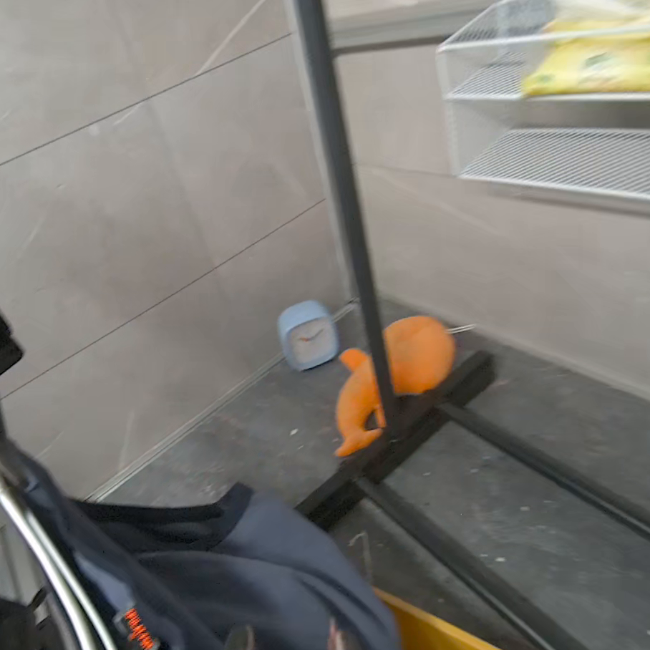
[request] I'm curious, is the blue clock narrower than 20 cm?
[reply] Yes
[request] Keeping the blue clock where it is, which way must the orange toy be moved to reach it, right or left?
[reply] left
